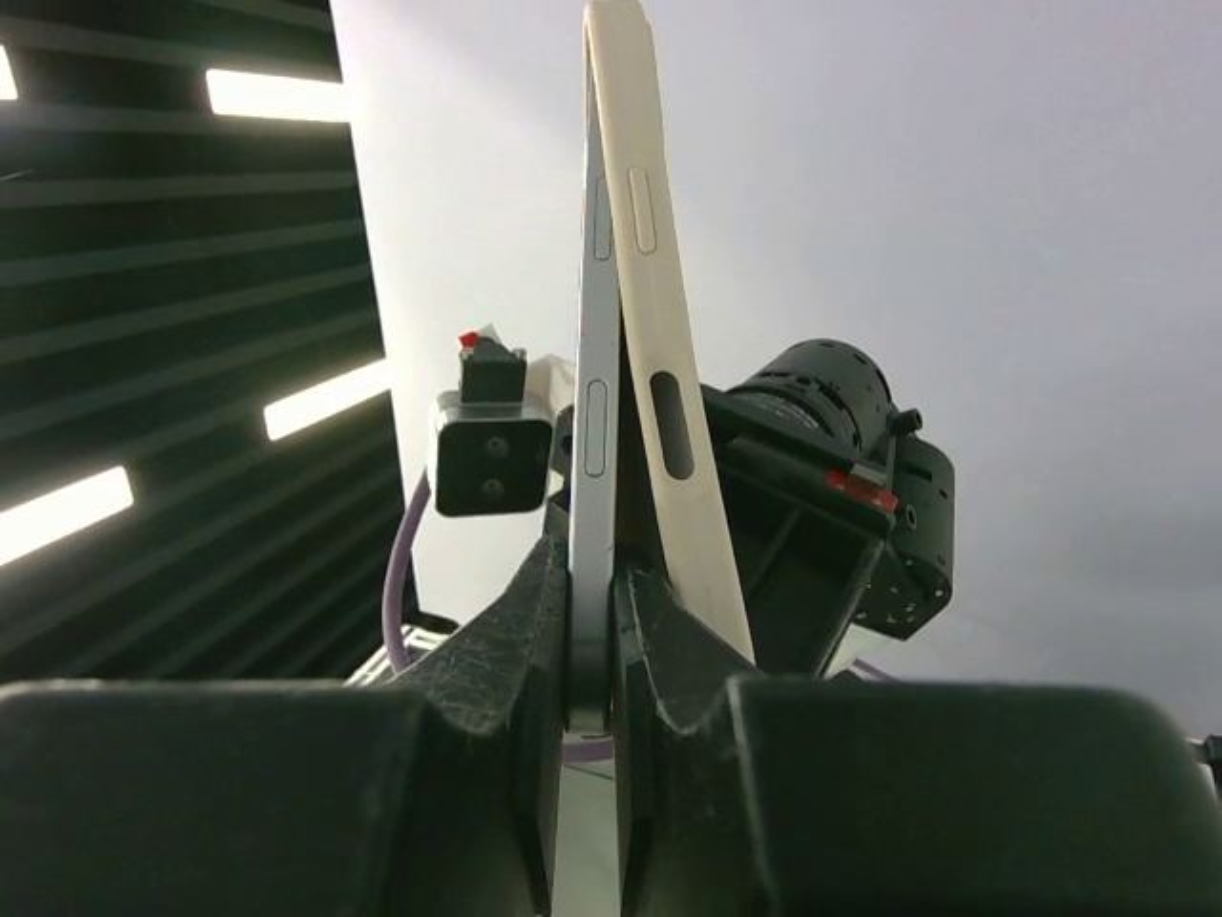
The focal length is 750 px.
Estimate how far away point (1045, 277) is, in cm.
61.7
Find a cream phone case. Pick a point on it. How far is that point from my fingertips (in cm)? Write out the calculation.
Where the fingertips would meet: pixel (592, 550), depth ≈ 14.9 cm
Cream phone case: pixel (694, 530), depth ≈ 12.9 cm
Forward = object depth - fingertip depth = 12.9 - 14.9 = -2.0 cm
Right of the fingertips ≈ 1.8 cm
Down from the fingertips ≈ -0.6 cm
Distance = sqrt(forward^2 + right^2 + down^2) = sqrt((-2.0)^2 + 1.8^2 + (-0.6)^2) = 2.8 cm
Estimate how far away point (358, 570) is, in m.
2.576
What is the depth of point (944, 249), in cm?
63.4
